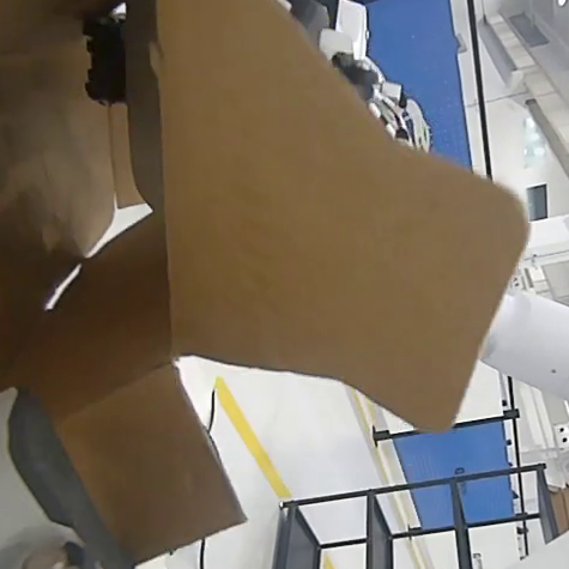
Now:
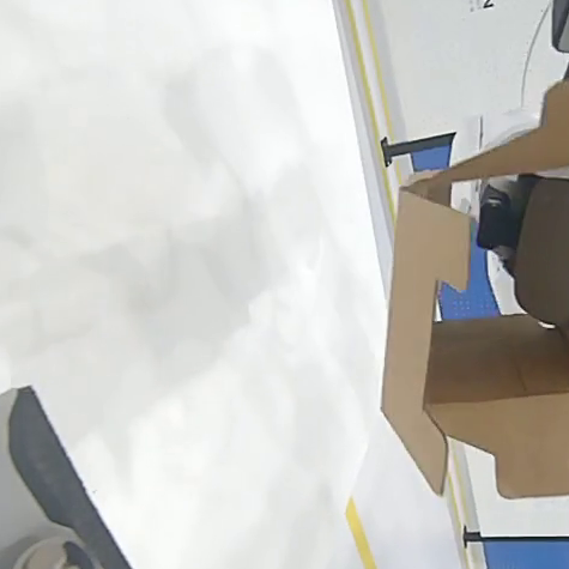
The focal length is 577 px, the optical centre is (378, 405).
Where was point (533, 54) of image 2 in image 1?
out of view
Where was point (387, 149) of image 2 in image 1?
hidden
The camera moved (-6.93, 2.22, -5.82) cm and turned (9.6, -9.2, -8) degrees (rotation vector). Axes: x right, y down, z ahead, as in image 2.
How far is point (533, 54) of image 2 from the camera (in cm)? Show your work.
Match in image 1: out of view, so can't triangulate
Estimated depth ≈ 260.5 cm
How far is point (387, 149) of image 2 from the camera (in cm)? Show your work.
Match in image 1: hidden, so can't triangulate
Estimated depth ≈ 297.7 cm
